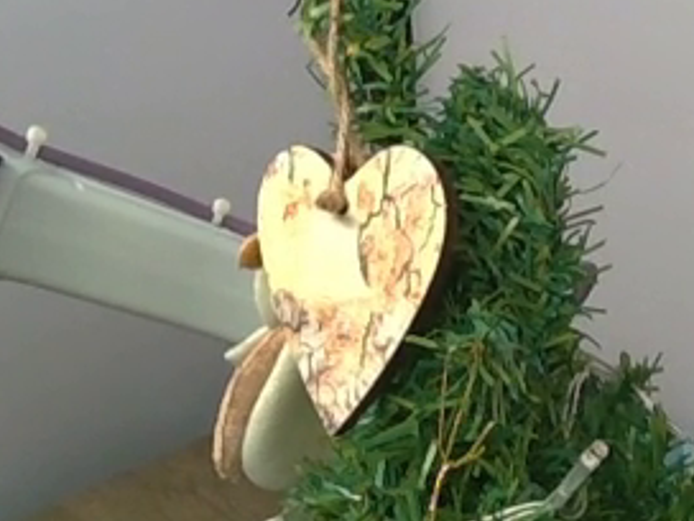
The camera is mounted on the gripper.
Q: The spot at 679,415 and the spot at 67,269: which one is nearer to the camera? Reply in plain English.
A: In this photo, of the spot at 679,415 and the spot at 67,269, the one closer to the camera is the spot at 67,269.
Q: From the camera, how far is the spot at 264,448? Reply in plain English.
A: The distance between the lens and the spot at 264,448 is 326 millimetres.
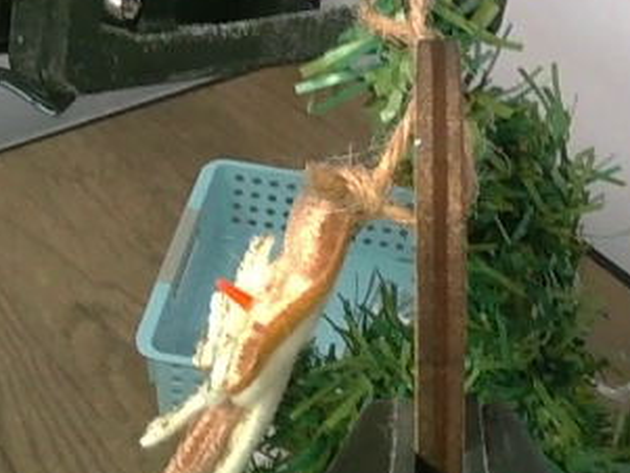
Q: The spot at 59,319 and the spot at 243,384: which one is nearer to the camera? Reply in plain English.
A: In this photo, of the spot at 59,319 and the spot at 243,384, the one closer to the camera is the spot at 243,384.
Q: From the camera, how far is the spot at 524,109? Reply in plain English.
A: The distance between the lens and the spot at 524,109 is 178 millimetres.
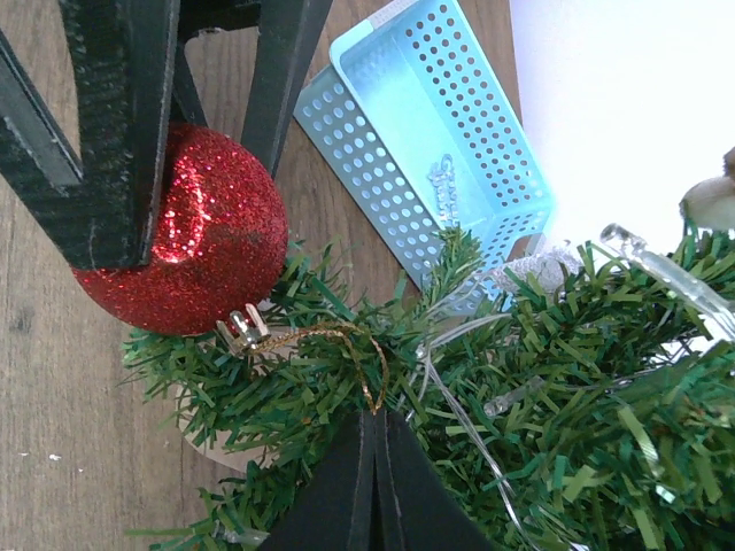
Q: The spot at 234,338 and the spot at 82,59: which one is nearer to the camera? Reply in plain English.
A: In this photo, of the spot at 234,338 and the spot at 82,59, the one closer to the camera is the spot at 82,59.
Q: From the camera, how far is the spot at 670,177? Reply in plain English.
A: The distance between the lens and the spot at 670,177 is 575 millimetres.
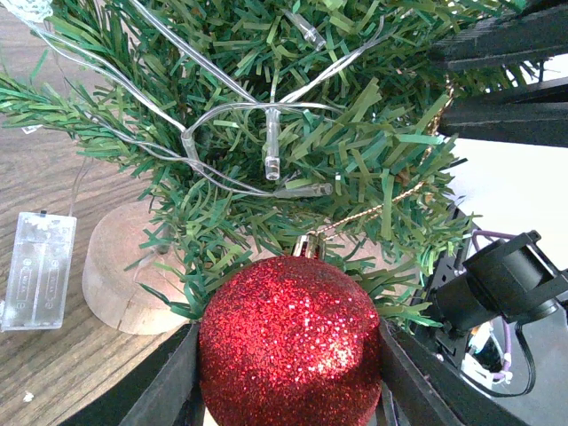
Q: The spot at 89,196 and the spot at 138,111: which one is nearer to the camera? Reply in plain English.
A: In this photo, of the spot at 89,196 and the spot at 138,111, the one closer to the camera is the spot at 138,111.
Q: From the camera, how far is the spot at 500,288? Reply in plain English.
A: The distance between the lens and the spot at 500,288 is 370 millimetres.
